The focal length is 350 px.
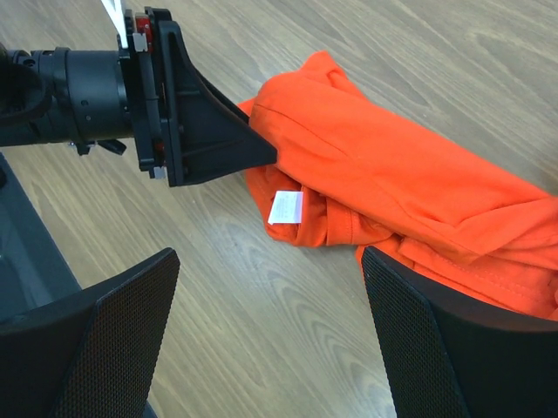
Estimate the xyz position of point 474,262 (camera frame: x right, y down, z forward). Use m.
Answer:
(0.147, 0.039, 0.260)

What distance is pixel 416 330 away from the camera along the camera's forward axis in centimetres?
9.1

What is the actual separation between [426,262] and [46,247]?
43.3 centimetres

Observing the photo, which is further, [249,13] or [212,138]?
[249,13]

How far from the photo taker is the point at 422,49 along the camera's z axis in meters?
0.311

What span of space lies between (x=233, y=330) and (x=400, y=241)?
0.581 feet

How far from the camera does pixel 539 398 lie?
0.171ft

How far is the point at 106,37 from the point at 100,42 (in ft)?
0.034

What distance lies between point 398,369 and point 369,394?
211 mm

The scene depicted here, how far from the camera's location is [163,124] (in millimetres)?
208

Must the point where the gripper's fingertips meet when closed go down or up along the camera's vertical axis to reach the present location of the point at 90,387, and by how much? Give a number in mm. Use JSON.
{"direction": "down", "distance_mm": 24}

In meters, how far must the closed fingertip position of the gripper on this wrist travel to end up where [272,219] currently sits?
0.126

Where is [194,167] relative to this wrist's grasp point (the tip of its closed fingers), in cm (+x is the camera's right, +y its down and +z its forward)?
(-5.6, -5.0, 9.6)

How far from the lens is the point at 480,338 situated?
61mm

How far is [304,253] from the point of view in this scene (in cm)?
32.0

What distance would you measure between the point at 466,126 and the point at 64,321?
314 millimetres

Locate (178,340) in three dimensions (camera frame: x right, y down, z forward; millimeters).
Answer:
(-104, 132, 348)

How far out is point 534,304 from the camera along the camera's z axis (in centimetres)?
24.9

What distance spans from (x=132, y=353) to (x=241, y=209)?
0.245 m

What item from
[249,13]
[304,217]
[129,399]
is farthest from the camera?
[249,13]

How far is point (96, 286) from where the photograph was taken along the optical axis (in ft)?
0.331

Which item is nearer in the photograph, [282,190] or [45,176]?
[282,190]

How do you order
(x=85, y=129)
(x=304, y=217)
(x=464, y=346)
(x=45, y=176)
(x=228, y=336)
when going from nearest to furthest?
(x=464, y=346) → (x=85, y=129) → (x=304, y=217) → (x=228, y=336) → (x=45, y=176)

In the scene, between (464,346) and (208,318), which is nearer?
(464,346)

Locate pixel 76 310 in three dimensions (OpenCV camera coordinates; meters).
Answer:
(-0.049, 0.024, 0.082)

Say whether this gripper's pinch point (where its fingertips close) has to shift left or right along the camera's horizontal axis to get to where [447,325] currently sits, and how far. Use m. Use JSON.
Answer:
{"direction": "right", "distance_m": 0.041}

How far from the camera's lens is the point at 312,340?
1.007ft
